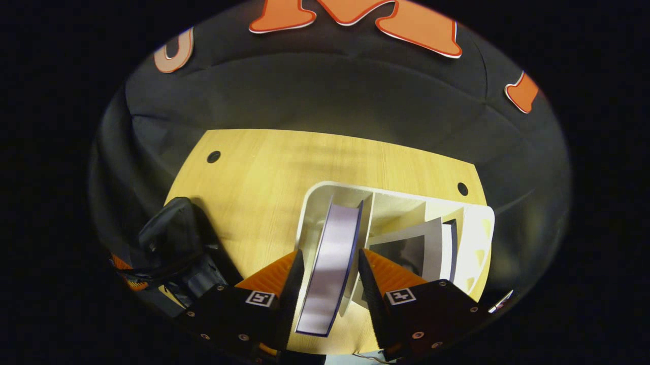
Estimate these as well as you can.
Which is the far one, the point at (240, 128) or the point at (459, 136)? the point at (240, 128)
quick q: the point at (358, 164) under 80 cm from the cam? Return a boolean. true
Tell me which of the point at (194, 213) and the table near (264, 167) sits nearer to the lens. the point at (194, 213)
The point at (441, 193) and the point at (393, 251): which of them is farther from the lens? the point at (441, 193)
